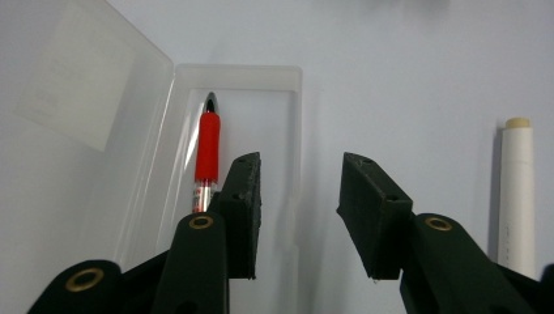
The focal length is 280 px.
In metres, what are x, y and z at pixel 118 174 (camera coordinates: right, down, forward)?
(-0.075, 0.009, 0.134)

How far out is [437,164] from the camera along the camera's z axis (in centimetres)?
15.1

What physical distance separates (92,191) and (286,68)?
0.123m

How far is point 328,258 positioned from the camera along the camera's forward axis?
0.133 metres

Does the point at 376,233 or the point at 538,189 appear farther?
the point at 538,189

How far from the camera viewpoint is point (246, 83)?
0.553 ft

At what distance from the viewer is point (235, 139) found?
0.526 ft

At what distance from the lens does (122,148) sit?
0.436ft

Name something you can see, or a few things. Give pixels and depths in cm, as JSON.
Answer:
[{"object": "white stick", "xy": [516, 196], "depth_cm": 13.6}, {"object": "red pen", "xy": [209, 148], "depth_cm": 14.7}]

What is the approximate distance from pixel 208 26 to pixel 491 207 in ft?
0.665

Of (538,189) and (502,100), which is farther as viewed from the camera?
(502,100)

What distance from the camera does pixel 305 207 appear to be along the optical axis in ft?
0.472

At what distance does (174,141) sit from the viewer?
16.0 cm

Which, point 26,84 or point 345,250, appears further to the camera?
point 345,250

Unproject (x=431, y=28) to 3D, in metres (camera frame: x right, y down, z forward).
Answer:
(0.105, -0.087, 0.189)

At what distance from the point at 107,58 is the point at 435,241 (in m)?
0.142

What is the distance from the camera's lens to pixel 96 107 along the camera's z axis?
0.119 m

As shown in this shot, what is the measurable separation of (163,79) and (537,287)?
0.552 ft
